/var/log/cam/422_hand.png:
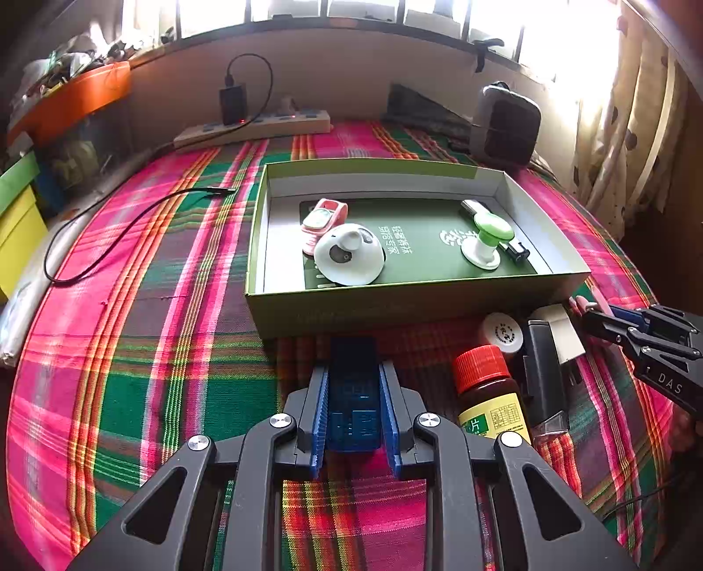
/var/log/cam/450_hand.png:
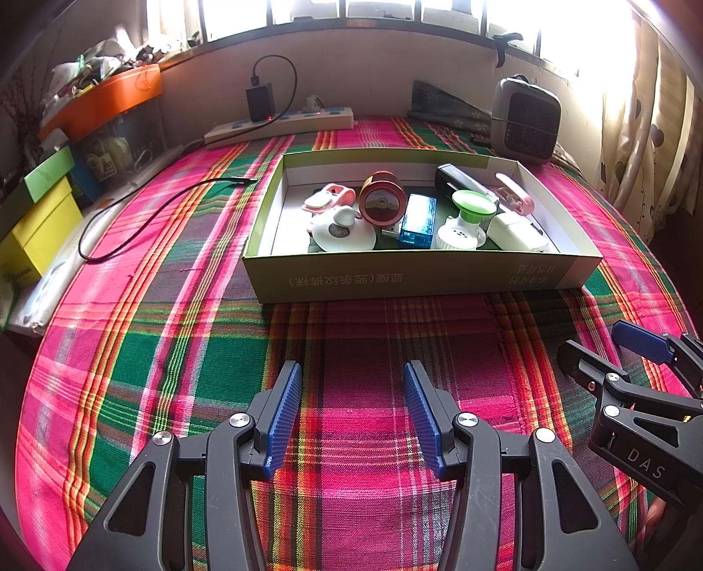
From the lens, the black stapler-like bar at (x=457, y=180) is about 19.9 cm away.
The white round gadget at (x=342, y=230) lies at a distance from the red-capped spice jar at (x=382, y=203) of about 3.2 cm.
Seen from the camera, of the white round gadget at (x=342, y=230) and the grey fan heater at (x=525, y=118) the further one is the grey fan heater.
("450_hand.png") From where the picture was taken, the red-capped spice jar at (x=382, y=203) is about 16.6 cm away.
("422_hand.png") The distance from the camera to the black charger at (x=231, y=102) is 30.9 cm.
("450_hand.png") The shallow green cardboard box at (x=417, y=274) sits 13.8 cm from the camera.
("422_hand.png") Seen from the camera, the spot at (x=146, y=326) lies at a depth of 13.6 cm.
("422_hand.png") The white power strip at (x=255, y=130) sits 33.7 cm from the camera.
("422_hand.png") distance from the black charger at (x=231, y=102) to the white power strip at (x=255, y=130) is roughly 6.7 cm
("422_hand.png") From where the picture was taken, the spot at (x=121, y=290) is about 15.1 cm away.
